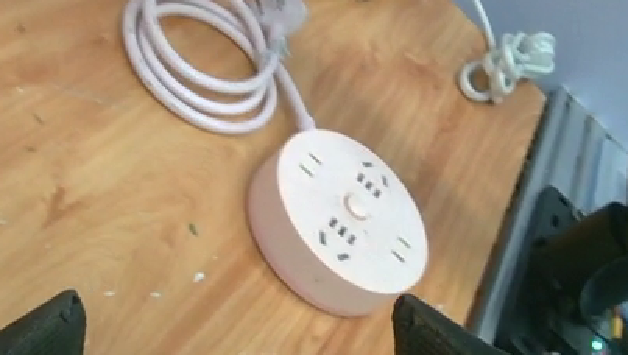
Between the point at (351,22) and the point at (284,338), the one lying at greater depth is the point at (351,22).
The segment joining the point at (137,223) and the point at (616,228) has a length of 306 mm.
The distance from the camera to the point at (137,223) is 301 mm.
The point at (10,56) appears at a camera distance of 309 mm.
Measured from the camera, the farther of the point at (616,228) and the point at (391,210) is the point at (616,228).
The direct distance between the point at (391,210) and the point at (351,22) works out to 213 mm.
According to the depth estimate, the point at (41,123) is 299 mm from the camera.
